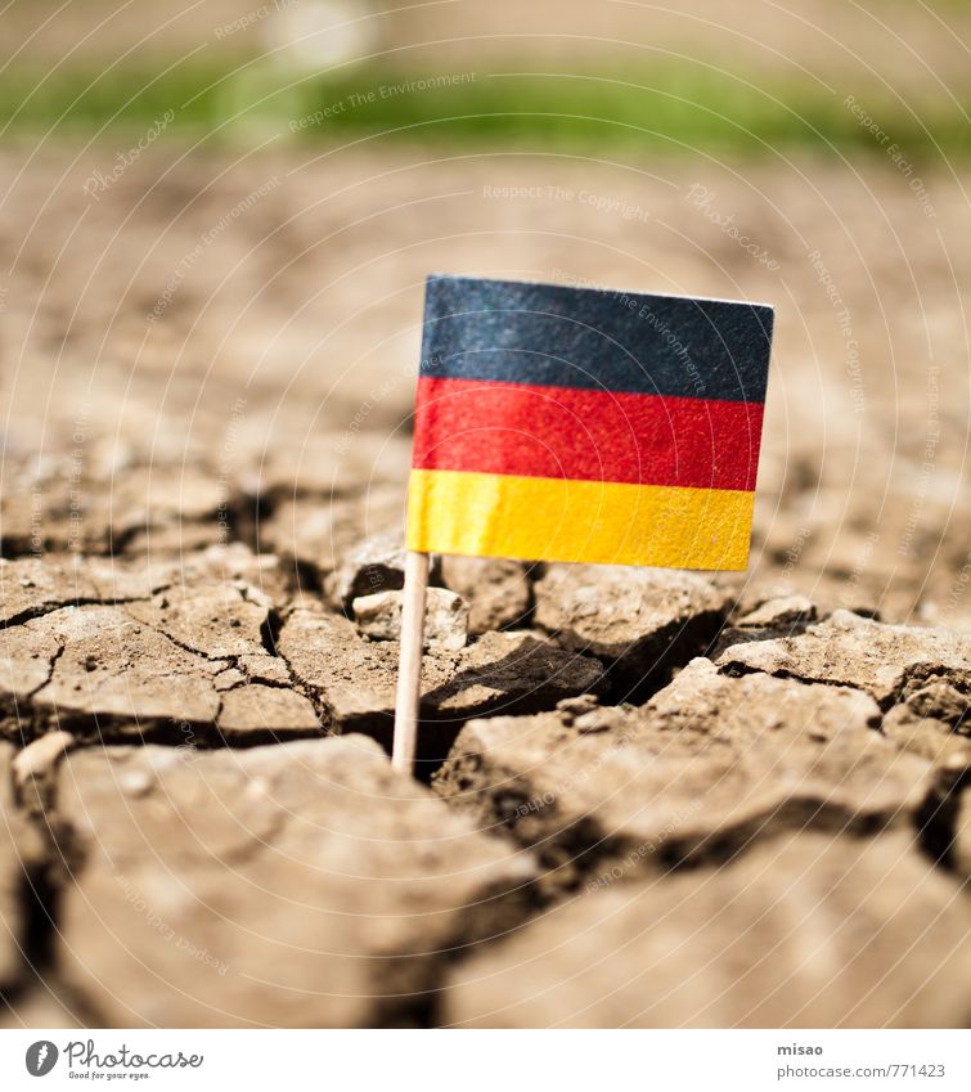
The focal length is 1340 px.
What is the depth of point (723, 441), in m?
0.135
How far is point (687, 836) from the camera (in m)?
0.124
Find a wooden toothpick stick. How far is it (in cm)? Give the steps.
Location: (409, 661)
Edges: (404, 772), (417, 553)
Apparent size = √((417 − 404)² + (772 − 553)²) = 219 px
Actual size ≈ 2.1 cm
Depth = focal length × actual size / apparent size = 1340 × 2.1 / 219 = 12.8 cm
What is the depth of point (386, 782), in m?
0.126
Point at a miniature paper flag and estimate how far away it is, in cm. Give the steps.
Location: (588, 425)
Edges: (416, 417), (760, 432)
Apparent size = √((760 − 416)² + (432 − 417)²) = 344 px
Actual size ≈ 3.4 cm
Depth = focal length × actual size / apparent size = 1340 × 3.4 / 344 = 13.2 cm
